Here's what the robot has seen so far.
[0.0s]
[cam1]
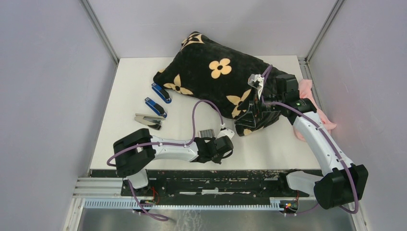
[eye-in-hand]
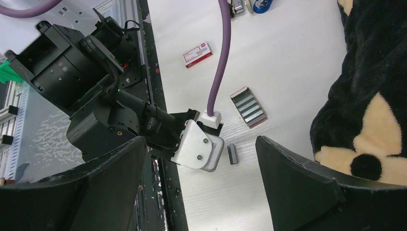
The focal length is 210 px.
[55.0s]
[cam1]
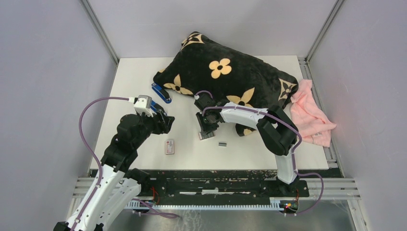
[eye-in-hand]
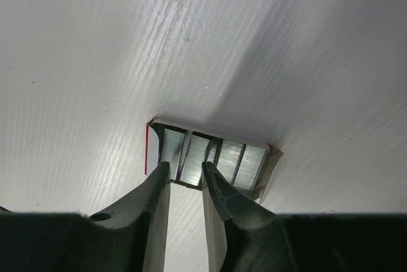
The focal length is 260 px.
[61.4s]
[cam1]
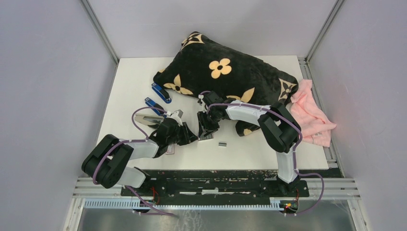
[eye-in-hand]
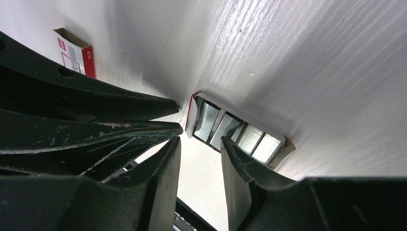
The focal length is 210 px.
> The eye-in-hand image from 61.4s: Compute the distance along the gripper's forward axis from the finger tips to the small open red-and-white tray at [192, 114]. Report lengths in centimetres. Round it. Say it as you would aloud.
two centimetres
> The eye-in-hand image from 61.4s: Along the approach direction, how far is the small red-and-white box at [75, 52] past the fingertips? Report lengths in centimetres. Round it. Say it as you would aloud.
nine centimetres
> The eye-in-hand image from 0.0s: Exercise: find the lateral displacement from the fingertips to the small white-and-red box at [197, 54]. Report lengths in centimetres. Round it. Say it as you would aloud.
left one centimetre
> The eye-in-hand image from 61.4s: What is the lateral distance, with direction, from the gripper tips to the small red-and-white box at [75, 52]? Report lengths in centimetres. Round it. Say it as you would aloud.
left twelve centimetres
